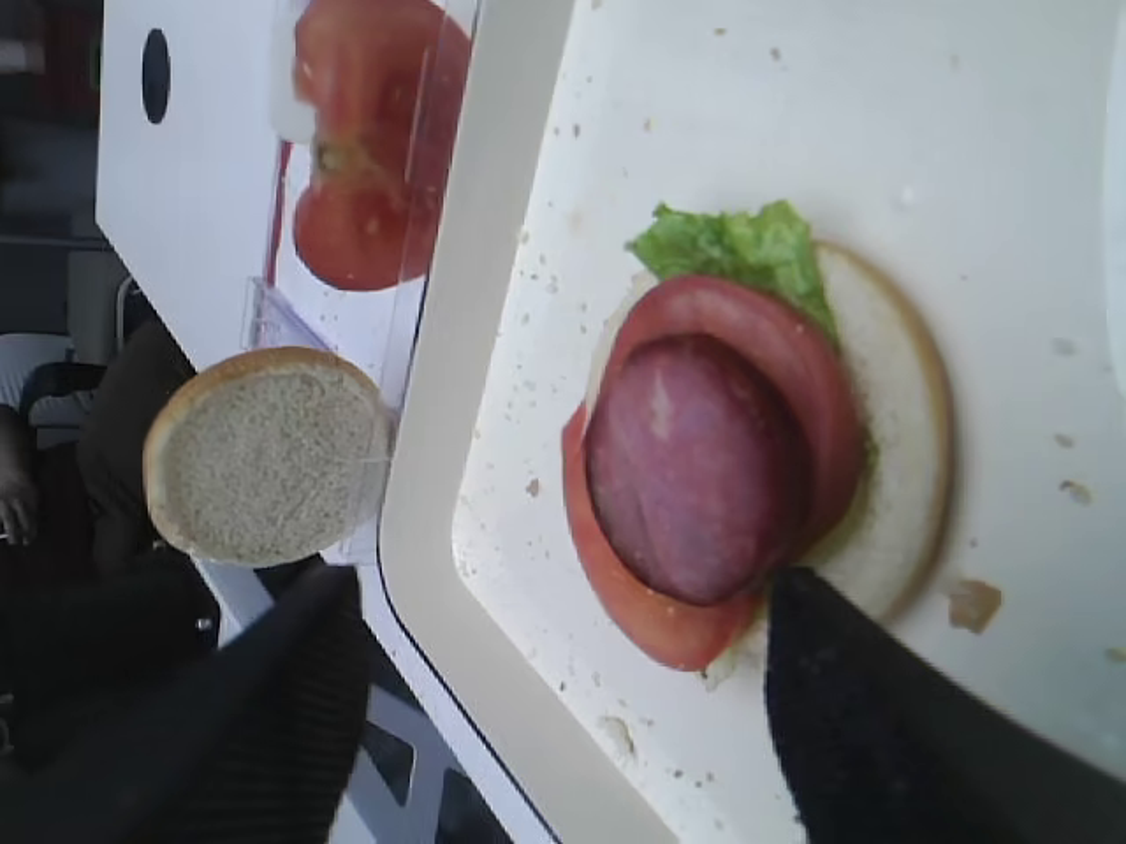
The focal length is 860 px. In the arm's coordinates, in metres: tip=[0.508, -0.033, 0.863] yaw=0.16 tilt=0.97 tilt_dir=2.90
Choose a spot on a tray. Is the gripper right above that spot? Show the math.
Tray: at (933, 130)
Where the gripper would land: (876, 558)
Gap right in the picture: about 0.003 m
Gap up in the picture: about 0.081 m
Picture right, in the arm's axes = (cos(yaw), sin(yaw)) = (cos(0.16), sin(0.16)) = (0.987, 0.159)
Picture up, in the arm's axes = (-sin(yaw), cos(yaw)) = (-0.159, 0.987)
Move = gap right * picture right + gap up * picture up = 0.003 * (0.987, 0.159) + 0.081 * (-0.159, 0.987) = (-0.010, 0.080) m
Goal = tip + move = (0.508, -0.033) + (-0.010, 0.080) = (0.498, 0.047) m
Length of the move = sqrt((-0.010)^2 + 0.080^2) = 0.081 m
Lined up (within 0.02 m)? 0.081 >= 0.02, so no
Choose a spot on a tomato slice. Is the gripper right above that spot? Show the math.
Tomato slice: at (681, 633)
Where the gripper would land: (876, 558)
Gap right in the picture: about -0.042 m
Gap up in the picture: about -0.025 m
Picture right, in the arm's axes = (cos(yaw), sin(yaw)) = (cos(0.16), sin(0.16)) = (0.987, 0.159)
Picture up, in the arm's axes = (-sin(yaw), cos(yaw)) = (-0.159, 0.987)
Move = gap right * picture right + gap up * picture up = -0.042 * (0.987, 0.159) + (-0.025) * (-0.159, 0.987) = (-0.037, -0.031) m
Goal = tip + move = (0.508, -0.033) + (-0.037, -0.031) = (0.471, -0.064) m
Length of the move = sqrt((-0.037)^2 + (-0.031)^2) = 0.048 m
Lined up (within 0.02 m)? 0.048 >= 0.02, so no
